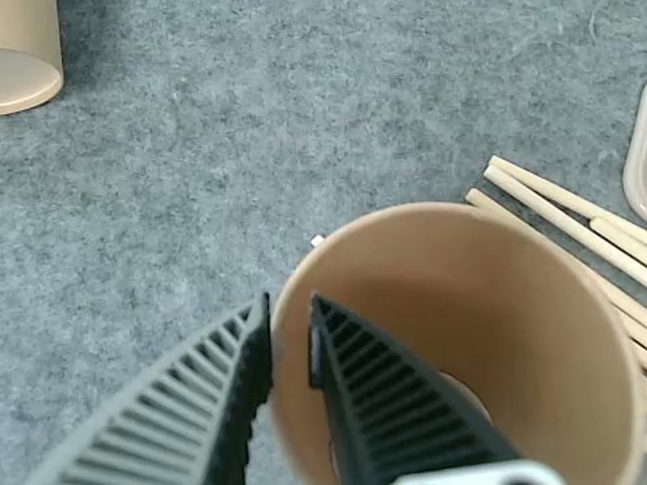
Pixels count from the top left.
> What distance separates the brown paper cup located at [474, 332] from the camera?
18 centimetres
> How far off is the surface at [369, 28] from the brown paper cup located at [474, 332]?
14 centimetres
> need distance the surface at [269, 120] to the surface at [624, 15]
16 centimetres
> Which is closest to the camera between the surface at [369, 28] and the surface at [281, 319]?
The surface at [281, 319]
> I want to know how far the surface at [475, 186] is from the camera.
25 centimetres
> what is distance of the surface at [285, 30] to the camera
26 centimetres
> Along the viewing direction, how far away is the surface at [624, 15]?
26 centimetres
